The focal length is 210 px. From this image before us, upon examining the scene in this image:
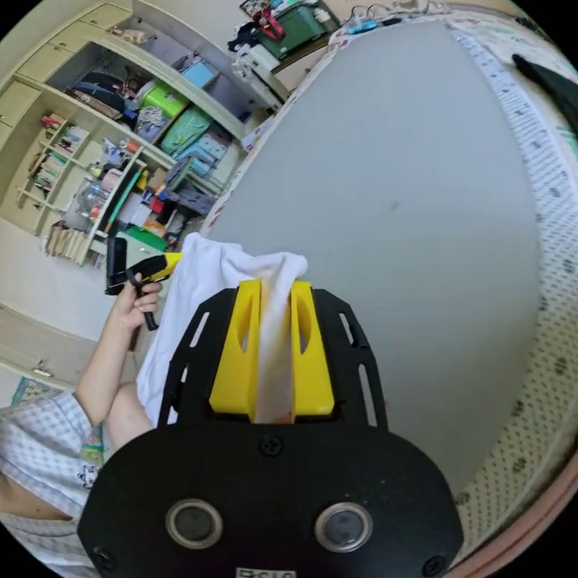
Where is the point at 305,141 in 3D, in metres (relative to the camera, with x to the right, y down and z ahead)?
(0.032, -0.256, 0.307)

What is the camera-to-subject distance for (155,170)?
7.617 feet

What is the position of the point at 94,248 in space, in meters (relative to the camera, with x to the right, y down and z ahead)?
(-2.514, -0.530, 1.910)

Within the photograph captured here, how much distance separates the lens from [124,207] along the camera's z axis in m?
2.269

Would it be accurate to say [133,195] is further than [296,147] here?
Yes

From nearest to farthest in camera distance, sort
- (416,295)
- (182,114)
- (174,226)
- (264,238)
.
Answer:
(416,295), (264,238), (182,114), (174,226)

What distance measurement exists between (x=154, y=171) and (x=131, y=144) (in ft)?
1.836

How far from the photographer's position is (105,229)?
1990 millimetres

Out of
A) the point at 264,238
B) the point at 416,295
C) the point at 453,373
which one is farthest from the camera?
the point at 264,238

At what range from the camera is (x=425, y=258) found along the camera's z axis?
0.448 feet

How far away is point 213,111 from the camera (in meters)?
2.137

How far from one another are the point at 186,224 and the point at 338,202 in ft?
11.596

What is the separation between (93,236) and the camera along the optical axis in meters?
1.859

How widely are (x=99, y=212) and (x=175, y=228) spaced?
4.276 ft

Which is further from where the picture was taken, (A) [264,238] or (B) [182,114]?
(B) [182,114]

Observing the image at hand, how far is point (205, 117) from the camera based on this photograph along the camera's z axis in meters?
2.295

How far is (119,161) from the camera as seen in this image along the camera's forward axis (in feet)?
6.510

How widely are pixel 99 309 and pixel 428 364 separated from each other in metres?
4.145

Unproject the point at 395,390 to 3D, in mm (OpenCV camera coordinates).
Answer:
(70, 66, 116)

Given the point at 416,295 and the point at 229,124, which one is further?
the point at 229,124

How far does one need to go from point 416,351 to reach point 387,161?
192 millimetres

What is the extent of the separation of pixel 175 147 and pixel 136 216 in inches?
45.89

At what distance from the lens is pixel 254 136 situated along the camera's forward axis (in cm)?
226.3
